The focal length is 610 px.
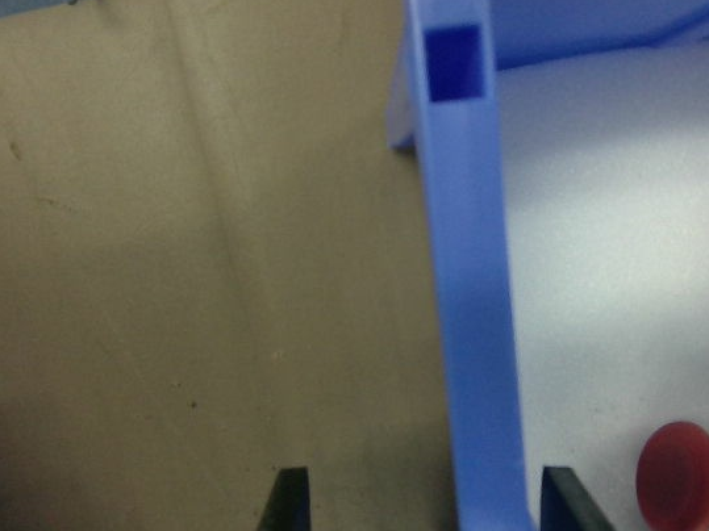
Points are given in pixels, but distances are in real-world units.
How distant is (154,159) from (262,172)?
0.04m

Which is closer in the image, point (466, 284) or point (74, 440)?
point (466, 284)

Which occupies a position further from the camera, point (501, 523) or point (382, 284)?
point (382, 284)

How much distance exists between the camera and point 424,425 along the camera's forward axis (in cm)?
23.6

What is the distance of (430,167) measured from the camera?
0.302 ft

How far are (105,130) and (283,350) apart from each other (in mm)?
102

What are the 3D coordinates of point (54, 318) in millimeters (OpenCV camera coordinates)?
(-113, 20, 234)

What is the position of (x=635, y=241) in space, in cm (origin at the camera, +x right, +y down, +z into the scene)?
(9.3, -0.8, 19.8)

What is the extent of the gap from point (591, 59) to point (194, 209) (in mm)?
145

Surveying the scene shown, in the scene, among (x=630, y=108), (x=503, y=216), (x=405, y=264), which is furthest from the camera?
(x=405, y=264)

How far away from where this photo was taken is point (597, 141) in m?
0.19

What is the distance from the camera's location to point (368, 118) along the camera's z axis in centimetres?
22.0

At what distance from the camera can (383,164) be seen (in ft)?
0.73

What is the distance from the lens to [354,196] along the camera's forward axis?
22.4cm

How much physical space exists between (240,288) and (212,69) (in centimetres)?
7.9

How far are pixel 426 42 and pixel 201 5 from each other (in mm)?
151

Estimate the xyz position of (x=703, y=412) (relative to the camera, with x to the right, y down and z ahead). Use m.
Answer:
(0.121, 0.051, 0.206)

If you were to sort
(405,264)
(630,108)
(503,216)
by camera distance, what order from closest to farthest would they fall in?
(503,216)
(630,108)
(405,264)

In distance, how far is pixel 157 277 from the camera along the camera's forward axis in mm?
230

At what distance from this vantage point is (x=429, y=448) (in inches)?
9.37

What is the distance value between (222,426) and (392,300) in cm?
8.3

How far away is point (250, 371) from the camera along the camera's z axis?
23.5cm
